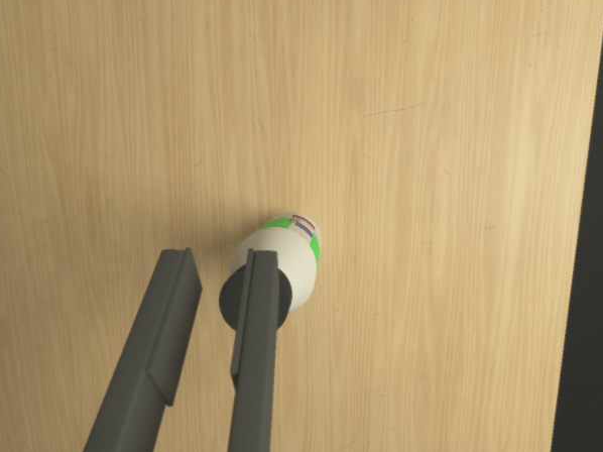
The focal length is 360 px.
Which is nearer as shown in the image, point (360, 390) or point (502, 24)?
point (502, 24)

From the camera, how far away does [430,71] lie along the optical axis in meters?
0.265

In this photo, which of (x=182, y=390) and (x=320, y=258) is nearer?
(x=320, y=258)

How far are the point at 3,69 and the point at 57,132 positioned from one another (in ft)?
0.216

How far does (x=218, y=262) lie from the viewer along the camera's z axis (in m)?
0.300

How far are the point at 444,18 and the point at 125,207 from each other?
0.286 m

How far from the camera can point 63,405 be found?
334 millimetres

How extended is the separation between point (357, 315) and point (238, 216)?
0.418 ft

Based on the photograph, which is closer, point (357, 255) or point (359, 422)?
point (357, 255)

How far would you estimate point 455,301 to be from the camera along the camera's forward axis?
287 millimetres

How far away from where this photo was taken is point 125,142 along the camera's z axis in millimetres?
292

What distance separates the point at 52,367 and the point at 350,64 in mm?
372

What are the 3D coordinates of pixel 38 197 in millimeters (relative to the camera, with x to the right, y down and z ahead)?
(-225, -24, 305)

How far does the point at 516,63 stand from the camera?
25.9cm

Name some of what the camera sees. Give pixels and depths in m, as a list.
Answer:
- bottle (290, 263): 0.172 m

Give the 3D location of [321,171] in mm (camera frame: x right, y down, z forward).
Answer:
(15, -43, 282)

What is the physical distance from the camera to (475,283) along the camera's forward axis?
0.284 meters

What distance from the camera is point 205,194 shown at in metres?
0.293
